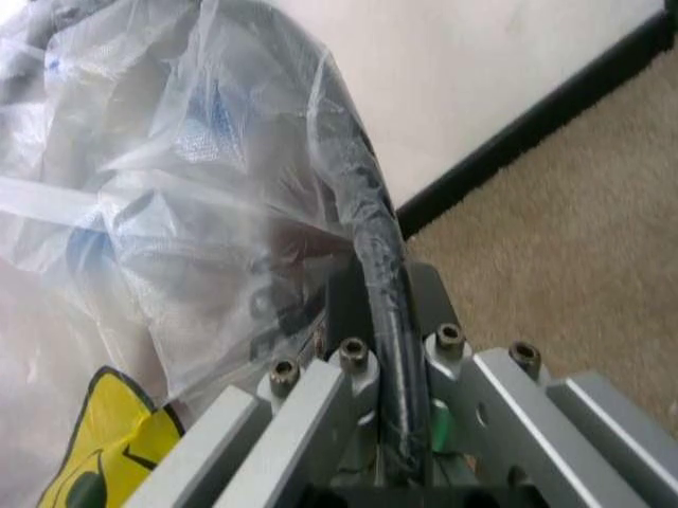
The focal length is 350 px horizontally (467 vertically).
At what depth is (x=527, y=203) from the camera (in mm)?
466

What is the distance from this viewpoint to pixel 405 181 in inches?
19.82

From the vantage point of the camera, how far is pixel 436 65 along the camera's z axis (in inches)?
16.50

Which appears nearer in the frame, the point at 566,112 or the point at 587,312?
the point at 587,312

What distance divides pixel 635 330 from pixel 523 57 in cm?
26.8

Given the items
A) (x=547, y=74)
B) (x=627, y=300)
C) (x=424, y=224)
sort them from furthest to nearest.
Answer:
(x=424, y=224) > (x=547, y=74) > (x=627, y=300)

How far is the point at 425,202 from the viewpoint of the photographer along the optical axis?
1.712ft

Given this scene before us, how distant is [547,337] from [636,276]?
0.334 feet

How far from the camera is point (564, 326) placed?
385mm

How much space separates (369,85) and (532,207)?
0.831 ft

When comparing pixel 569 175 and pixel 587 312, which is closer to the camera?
pixel 587 312

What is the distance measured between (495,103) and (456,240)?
0.150m

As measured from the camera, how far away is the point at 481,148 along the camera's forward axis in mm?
487

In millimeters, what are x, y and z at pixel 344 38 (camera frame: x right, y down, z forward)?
(10, -187, 387)

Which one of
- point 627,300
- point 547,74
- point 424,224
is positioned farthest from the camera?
point 424,224

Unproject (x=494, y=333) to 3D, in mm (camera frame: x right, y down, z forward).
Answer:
(197, 71, 423)

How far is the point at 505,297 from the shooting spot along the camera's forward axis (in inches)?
17.06

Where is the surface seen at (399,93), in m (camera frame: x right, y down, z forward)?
(0.081, -0.155, 0.432)

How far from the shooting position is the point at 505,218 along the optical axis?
1.556 feet

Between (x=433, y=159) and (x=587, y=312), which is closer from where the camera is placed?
(x=587, y=312)

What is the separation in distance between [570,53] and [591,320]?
25.6cm

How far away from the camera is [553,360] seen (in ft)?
1.235

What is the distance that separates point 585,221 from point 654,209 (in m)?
0.064
